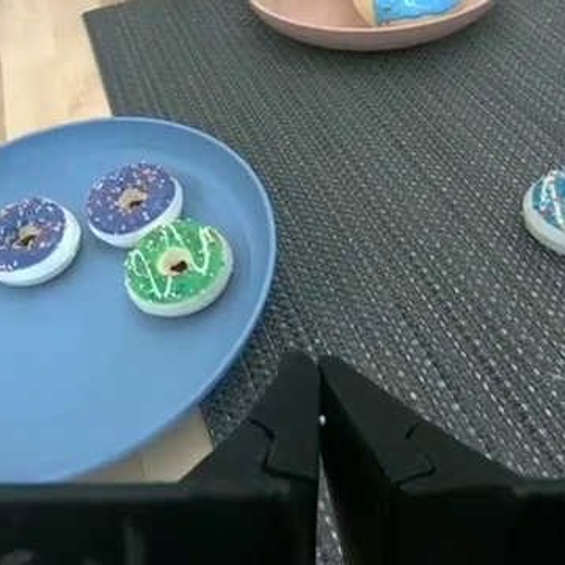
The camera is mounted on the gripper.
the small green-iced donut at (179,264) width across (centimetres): 5
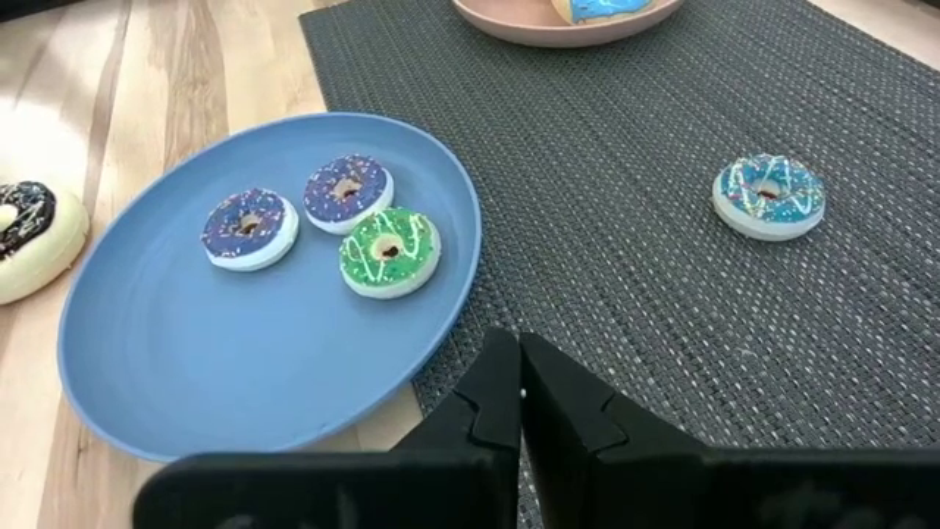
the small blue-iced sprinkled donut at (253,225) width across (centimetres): 5
